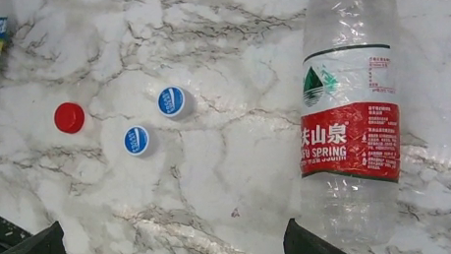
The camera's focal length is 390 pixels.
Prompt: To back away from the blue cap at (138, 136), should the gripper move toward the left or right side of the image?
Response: Right

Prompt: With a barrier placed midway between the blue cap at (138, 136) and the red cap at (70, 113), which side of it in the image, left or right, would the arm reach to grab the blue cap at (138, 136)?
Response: Right

